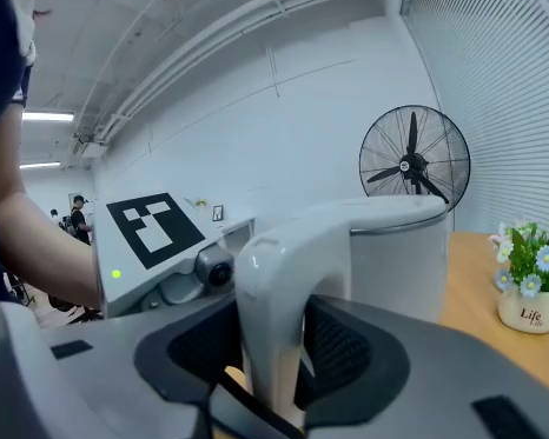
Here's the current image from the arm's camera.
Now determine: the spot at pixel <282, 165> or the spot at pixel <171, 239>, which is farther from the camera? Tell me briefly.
That's the spot at pixel <282, 165>.

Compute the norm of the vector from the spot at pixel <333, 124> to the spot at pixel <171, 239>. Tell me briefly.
About 171 cm apart.

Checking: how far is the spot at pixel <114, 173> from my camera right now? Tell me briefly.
302 cm, roughly.

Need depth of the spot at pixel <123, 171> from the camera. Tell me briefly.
286 cm or so.

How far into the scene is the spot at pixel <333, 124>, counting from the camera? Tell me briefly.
I'd estimate 145 cm.

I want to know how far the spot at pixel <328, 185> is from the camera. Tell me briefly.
161 cm from the camera.

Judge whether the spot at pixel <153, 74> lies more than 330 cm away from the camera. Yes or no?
no

